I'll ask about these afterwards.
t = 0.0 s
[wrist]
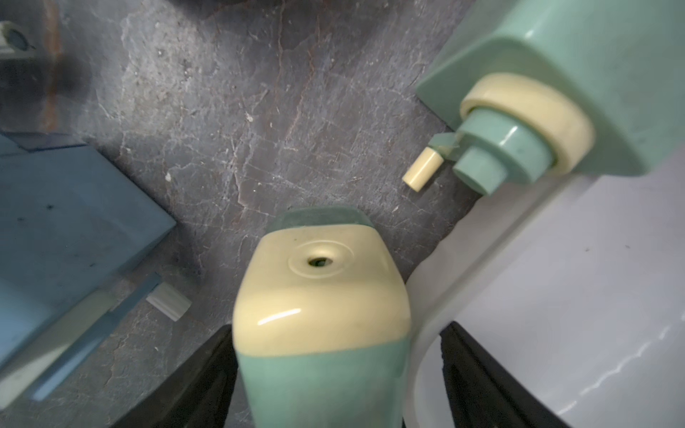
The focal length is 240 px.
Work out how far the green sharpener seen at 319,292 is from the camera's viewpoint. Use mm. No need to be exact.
Its depth is about 73 mm.
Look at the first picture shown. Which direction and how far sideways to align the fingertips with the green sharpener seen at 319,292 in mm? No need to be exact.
That's 6 mm left.
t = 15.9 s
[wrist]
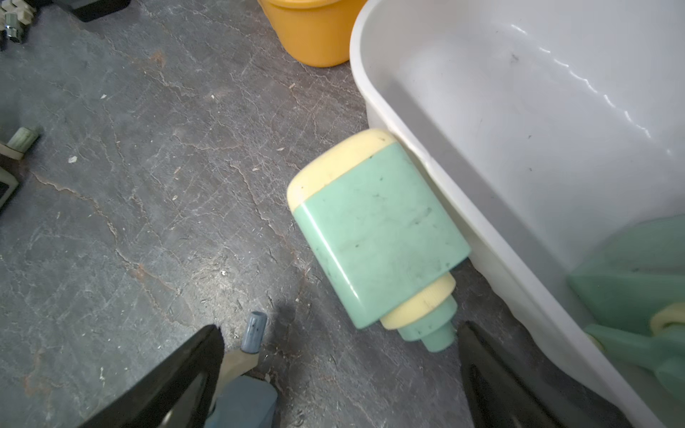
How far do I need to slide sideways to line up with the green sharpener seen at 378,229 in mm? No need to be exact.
15 mm right, roughly.
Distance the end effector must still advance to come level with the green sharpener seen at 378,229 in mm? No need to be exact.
Estimated 16 mm.
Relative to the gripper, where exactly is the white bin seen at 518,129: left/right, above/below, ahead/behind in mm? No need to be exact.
129 mm right, 58 mm up and 116 mm forward in the hand's frame.
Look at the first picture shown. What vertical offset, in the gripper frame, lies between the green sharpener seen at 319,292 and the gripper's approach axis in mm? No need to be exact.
It's 34 mm up.
